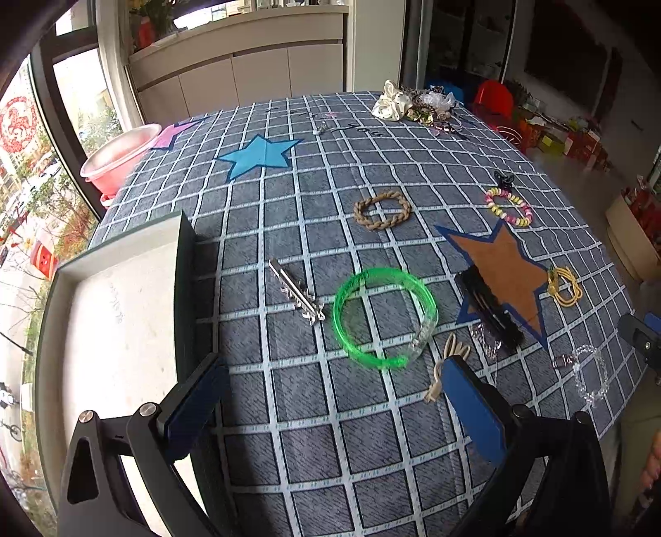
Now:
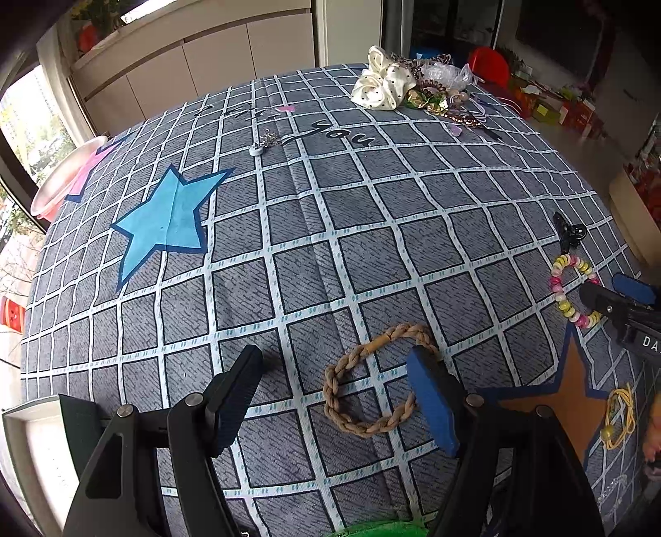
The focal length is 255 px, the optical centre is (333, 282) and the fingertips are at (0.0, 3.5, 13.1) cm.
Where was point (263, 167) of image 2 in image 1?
[321, 140]
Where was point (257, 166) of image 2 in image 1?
[317, 139]
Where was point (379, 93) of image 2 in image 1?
[389, 110]
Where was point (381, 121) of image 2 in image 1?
[389, 126]
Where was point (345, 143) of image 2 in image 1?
[367, 134]
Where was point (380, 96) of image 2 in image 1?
[389, 111]
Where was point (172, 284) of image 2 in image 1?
[272, 176]
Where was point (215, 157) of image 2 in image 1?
[289, 133]
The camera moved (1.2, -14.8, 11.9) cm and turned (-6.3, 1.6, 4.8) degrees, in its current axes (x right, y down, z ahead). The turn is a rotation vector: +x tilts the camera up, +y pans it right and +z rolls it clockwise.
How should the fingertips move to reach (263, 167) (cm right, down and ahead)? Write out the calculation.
In image 1: (321, 140)
Lens distortion: too large to triangulate
Depth ≈ 18.8 cm
Right of the camera ≈ -5.7 cm
Down from the camera ≈ -9.4 cm
From the fingertips = (right, down, depth) − fingertips = (-5.7, -9.4, 18.8) − (0.0, 3.5, 13.1) = (-5.7, -12.9, 5.7) cm
Would closing now pinch that exact spot? no
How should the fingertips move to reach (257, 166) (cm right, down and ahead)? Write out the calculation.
In image 1: (317, 139)
Lens distortion: too large to triangulate
Depth ≈ 18.9 cm
Right of the camera ≈ -6.3 cm
Down from the camera ≈ -9.6 cm
From the fingertips = (right, down, depth) − fingertips = (-6.3, -9.6, 18.9) − (0.0, 3.5, 13.1) = (-6.3, -13.1, 5.8) cm
Would closing now pinch that exact spot? no
